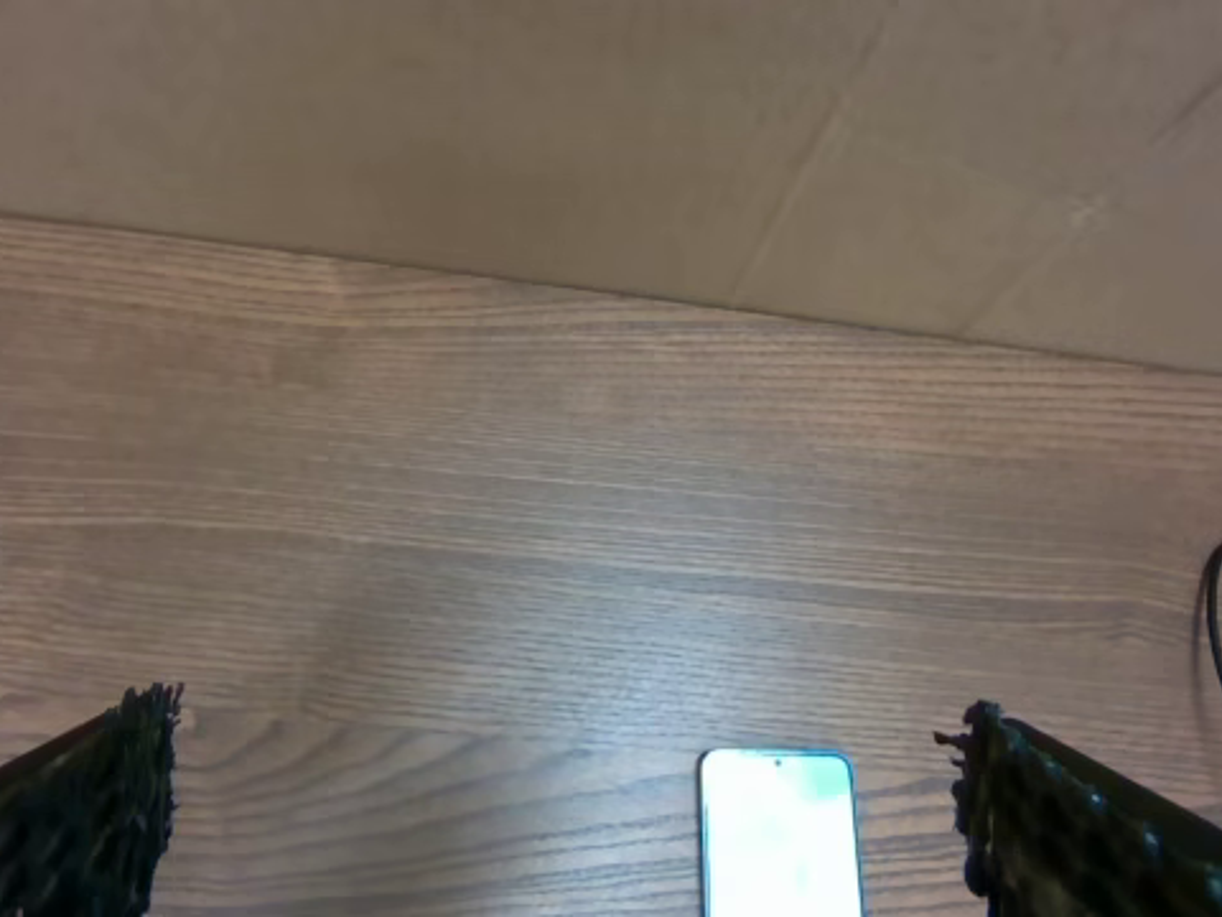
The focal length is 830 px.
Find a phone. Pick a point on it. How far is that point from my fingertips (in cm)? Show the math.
Where the fingertips would meet: at (567, 753), depth ≈ 9.5 cm
Phone: at (780, 829), depth ≈ 39.1 cm
Ahead = object depth − fingertip depth = 39.1 − 9.5 = 29.6 cm
Right of the fingertips ≈ 9.8 cm
Down from the fingertips ≈ 14.1 cm
Total distance = √(ahead² + right² + down²) = √(29.6² + 9.8² + 14.1²) = 34.2 cm
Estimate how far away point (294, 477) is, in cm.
43.2
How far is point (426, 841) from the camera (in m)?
0.380
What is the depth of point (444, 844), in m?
0.380
